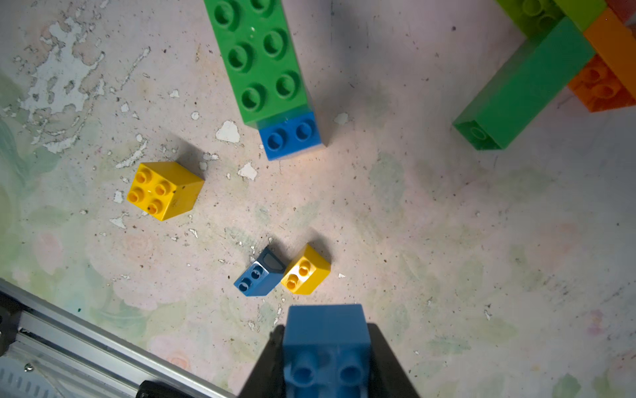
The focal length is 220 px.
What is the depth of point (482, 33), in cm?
17.9
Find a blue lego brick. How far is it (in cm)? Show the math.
Position in the image: (325, 339)
Endpoints: (283, 351), (370, 351)
Size in the image = 370 - 283 = 87 px
Actual size: about 2.9 cm
Distance from the camera = focal length * actual size / size in the image = 220 * 2.9 / 87 = 7.3 cm
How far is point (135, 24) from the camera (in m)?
0.19
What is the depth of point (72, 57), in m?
0.20
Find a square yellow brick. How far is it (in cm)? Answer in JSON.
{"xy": [308, 268], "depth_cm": 18.6}
